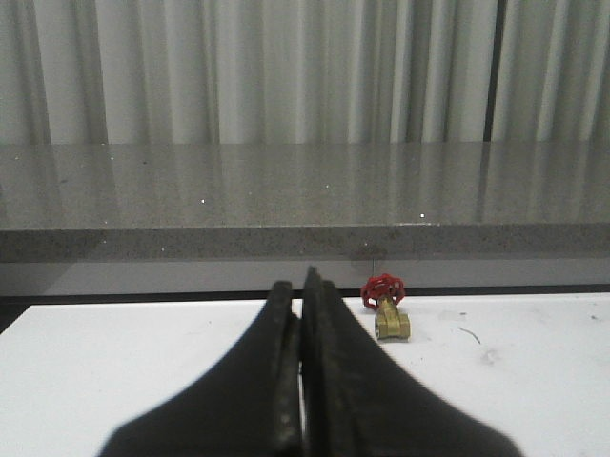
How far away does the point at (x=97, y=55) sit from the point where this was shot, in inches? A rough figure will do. 40in
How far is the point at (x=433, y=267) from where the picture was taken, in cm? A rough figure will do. 59cm
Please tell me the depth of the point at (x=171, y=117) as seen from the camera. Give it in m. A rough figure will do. 1.05m
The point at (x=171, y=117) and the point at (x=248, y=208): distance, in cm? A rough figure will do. 52cm
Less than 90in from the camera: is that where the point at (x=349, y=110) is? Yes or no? yes
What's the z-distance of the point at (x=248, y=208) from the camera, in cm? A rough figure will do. 63cm
